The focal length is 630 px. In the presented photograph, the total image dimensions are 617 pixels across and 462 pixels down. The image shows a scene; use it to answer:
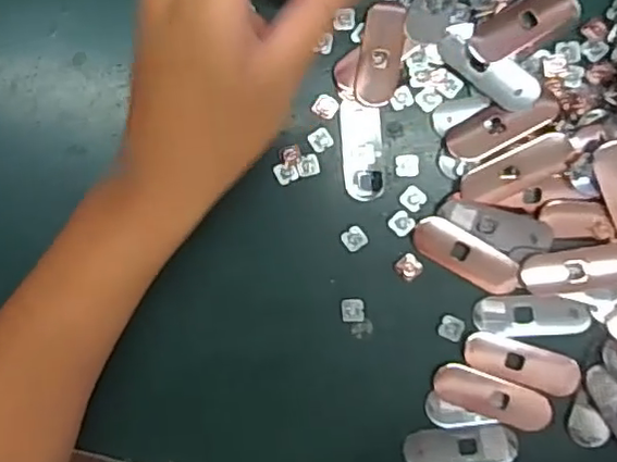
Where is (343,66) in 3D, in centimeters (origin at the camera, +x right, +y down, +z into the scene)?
(1.5, -7.9, 30.5)

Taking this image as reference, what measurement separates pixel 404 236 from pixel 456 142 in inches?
1.96

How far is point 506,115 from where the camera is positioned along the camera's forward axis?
0.311 m

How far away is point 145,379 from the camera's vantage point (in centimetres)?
31.5

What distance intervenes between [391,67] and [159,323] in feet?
0.546

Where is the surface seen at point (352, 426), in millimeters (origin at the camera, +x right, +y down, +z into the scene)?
(16, 90, 326)

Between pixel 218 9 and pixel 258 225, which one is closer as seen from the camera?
pixel 218 9

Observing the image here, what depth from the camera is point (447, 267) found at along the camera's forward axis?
12.65 inches

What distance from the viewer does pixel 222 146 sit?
0.782 feet

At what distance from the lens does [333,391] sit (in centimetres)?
32.4

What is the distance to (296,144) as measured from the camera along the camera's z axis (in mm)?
305

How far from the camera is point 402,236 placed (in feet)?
1.039

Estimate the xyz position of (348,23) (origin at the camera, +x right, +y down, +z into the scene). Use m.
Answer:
(0.017, -0.099, 0.302)

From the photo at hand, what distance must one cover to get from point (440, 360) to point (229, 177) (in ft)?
0.465

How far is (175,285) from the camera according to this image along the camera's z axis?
1.025 feet

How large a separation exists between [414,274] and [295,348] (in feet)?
0.217

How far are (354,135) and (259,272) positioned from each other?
8.0 cm

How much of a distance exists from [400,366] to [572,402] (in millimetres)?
76

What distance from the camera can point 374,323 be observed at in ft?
1.056

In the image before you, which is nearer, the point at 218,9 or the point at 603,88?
the point at 218,9

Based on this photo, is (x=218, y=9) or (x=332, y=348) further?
(x=332, y=348)
